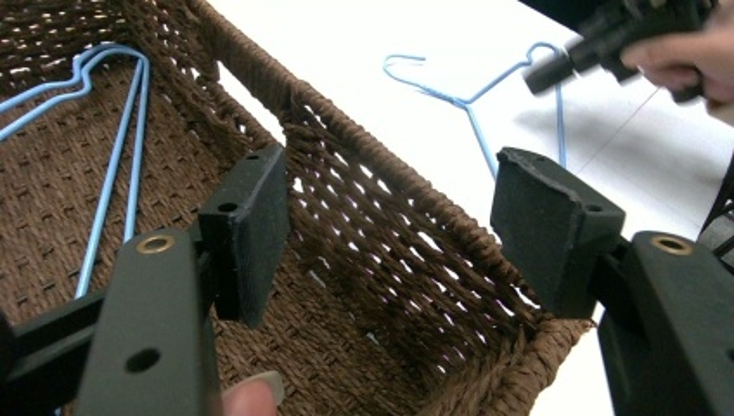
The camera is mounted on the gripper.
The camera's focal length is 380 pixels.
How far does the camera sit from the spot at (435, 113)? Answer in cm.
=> 36.6
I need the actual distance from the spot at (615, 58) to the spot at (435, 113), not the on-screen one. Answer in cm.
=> 15.8
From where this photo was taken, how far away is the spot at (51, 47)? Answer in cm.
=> 29.0
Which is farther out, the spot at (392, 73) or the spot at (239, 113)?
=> spot at (392, 73)
